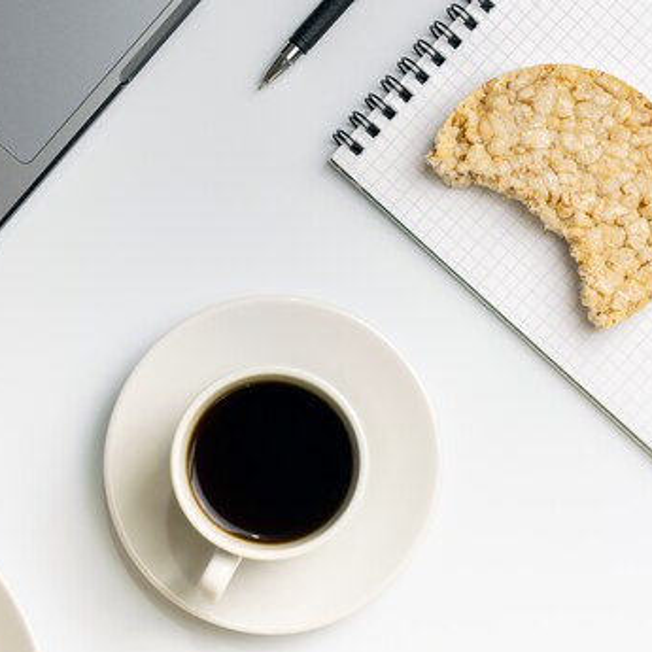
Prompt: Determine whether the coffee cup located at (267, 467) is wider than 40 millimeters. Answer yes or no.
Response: Yes.

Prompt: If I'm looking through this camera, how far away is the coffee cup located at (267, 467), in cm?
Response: Roughly 60.8 centimeters.

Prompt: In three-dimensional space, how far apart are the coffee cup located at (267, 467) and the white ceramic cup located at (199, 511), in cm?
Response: Roughly 2.9 centimeters.

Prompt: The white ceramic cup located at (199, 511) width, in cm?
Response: Roughly 6.3 centimeters.

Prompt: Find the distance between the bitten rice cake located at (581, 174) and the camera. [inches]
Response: Roughly 24.5 inches.

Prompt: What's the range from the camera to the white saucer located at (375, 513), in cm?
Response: Roughly 61.9 centimeters.

